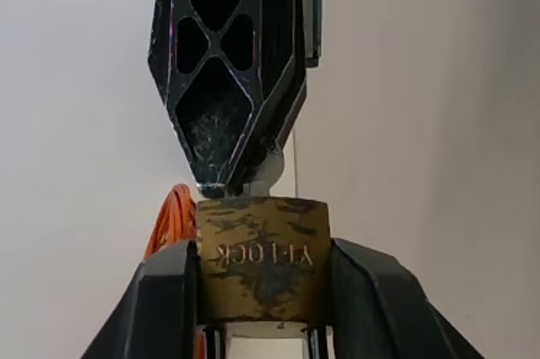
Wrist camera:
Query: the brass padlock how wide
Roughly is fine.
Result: 2 cm.
